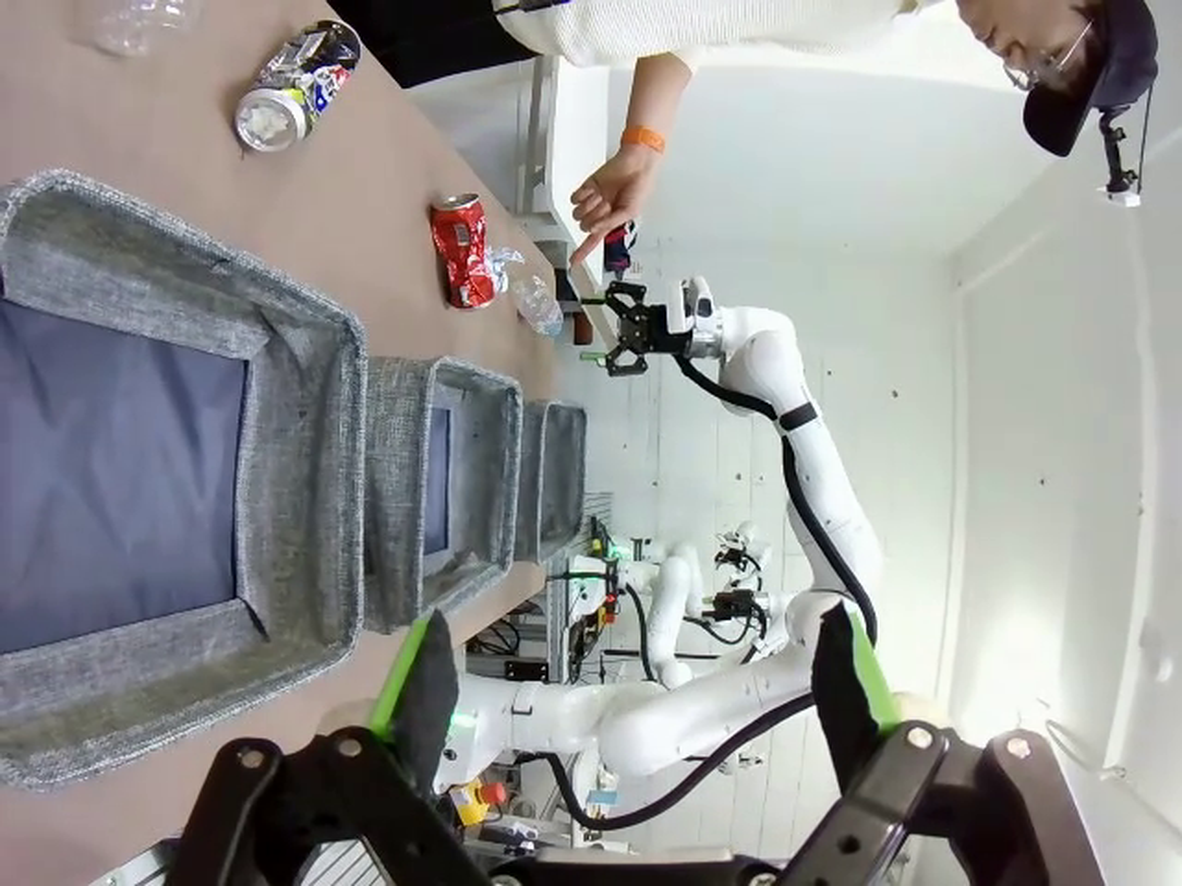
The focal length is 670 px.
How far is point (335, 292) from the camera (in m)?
0.506
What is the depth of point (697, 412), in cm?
345.3
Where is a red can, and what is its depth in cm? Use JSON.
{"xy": [457, 216], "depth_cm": 67.1}
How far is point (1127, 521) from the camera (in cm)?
171.5
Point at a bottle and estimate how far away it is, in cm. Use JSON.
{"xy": [130, 28], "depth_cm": 24.5}
